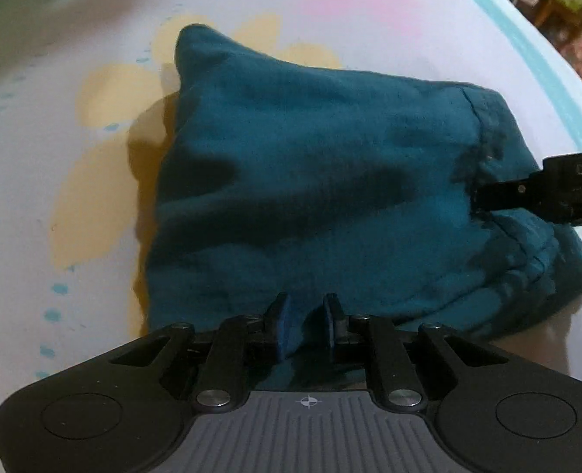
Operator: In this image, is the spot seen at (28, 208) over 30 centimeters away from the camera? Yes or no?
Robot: no
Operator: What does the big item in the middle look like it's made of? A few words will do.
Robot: Soft, thin fabric
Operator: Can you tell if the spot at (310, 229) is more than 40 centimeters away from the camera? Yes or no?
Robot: no
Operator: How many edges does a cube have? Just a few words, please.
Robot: Twelve edges
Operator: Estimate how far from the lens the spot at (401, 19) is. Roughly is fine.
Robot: ~32 centimeters
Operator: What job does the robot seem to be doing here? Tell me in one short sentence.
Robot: It seems to be folding a piece of cloth.
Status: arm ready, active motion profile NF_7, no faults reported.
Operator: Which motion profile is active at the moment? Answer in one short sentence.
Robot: The active motion profile is NF_7.
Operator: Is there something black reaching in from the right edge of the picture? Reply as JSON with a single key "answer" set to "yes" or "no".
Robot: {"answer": "yes"}
